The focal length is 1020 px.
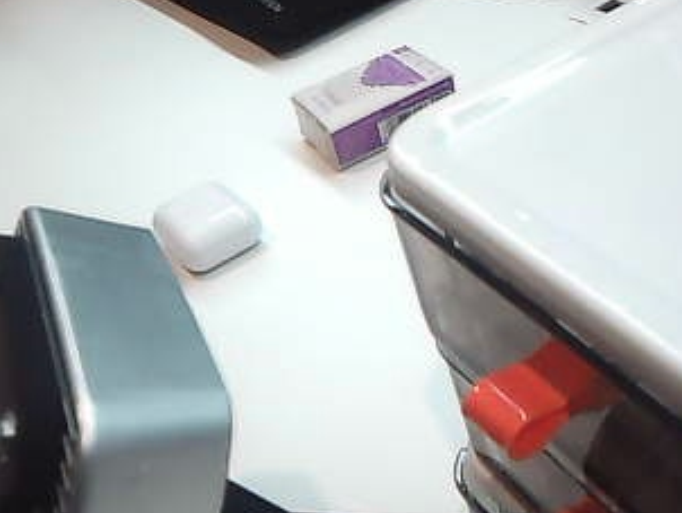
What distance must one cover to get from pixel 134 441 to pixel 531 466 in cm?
13.2

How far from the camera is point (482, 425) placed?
20.2 centimetres

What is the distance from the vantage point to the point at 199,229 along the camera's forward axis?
0.497 m

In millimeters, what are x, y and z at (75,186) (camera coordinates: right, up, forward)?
(-155, 41, 606)

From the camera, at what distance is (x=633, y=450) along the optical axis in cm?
18.2

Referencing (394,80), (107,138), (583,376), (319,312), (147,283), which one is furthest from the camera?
(107,138)

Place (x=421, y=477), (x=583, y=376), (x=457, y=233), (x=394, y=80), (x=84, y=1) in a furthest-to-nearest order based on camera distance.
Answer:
(x=84, y=1) > (x=394, y=80) > (x=421, y=477) > (x=457, y=233) > (x=583, y=376)

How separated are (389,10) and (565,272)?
543mm

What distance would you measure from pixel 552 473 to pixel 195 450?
113mm

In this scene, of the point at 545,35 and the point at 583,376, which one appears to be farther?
the point at 545,35

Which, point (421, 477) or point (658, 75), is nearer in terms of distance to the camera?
point (658, 75)

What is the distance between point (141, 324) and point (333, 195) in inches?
15.09

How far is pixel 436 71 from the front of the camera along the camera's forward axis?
54.8cm

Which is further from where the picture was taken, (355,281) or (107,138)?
(107,138)

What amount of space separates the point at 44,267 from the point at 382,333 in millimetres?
289

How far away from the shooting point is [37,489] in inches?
5.43

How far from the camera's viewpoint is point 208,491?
14.4cm

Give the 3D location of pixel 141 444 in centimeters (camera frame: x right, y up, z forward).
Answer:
(-2.6, -2.4, 13.3)

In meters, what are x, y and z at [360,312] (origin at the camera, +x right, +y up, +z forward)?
(0.008, -0.025, 0.447)

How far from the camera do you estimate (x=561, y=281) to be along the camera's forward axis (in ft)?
0.596

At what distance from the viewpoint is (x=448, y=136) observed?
0.227 metres

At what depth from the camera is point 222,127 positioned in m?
0.621

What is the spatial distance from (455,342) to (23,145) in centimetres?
49.7
